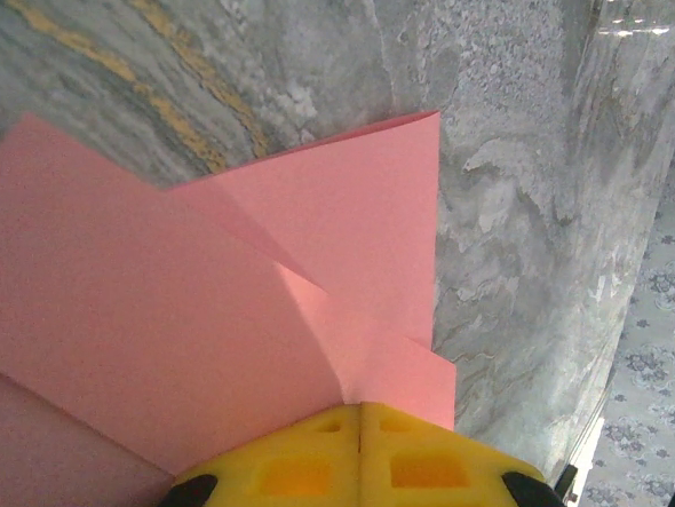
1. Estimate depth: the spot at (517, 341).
About 184 mm
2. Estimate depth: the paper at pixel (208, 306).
About 60 mm
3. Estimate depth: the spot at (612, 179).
About 248 mm
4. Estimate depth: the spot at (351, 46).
About 69 mm
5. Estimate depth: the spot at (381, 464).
About 65 mm
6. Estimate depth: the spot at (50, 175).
About 43 mm
